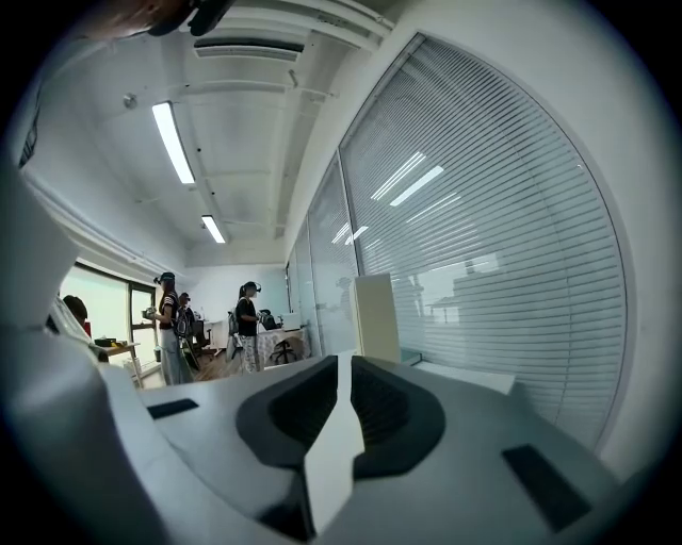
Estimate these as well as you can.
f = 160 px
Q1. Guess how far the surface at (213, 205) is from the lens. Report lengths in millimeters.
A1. 2785 millimeters from the camera.

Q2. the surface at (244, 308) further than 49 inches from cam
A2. yes

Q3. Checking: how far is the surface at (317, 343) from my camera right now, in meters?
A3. I'd estimate 1.969 meters.

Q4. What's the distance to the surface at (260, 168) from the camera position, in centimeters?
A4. 243.1 centimeters or so.

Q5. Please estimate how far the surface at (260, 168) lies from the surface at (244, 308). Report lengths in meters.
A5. 2.444 meters or so.

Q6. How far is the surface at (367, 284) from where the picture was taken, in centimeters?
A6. The camera is 22.5 centimeters from the surface at (367, 284).

